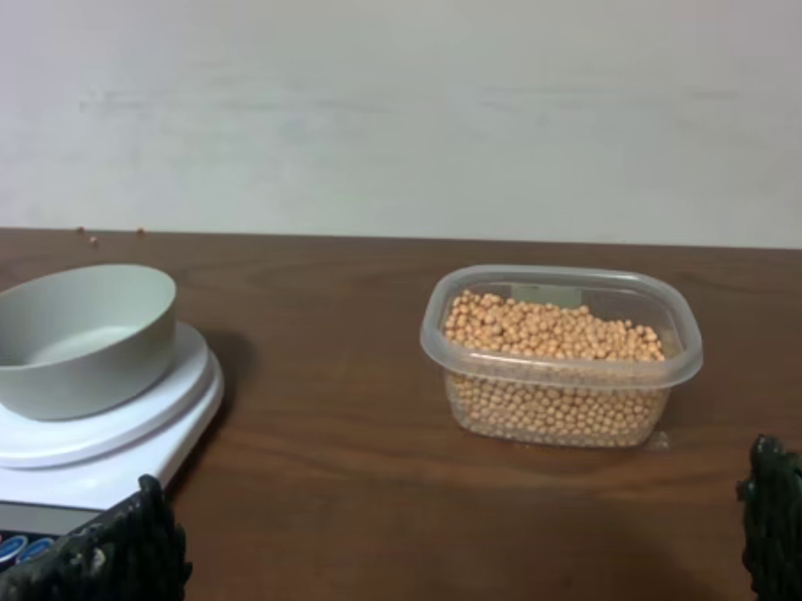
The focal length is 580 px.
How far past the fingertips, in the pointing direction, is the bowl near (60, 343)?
26.4 cm
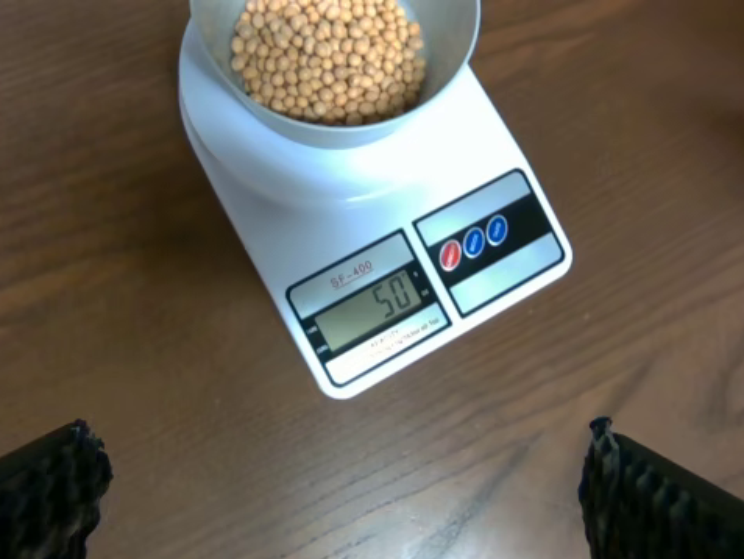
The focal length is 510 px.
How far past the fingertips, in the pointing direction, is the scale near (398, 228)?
17.2 cm
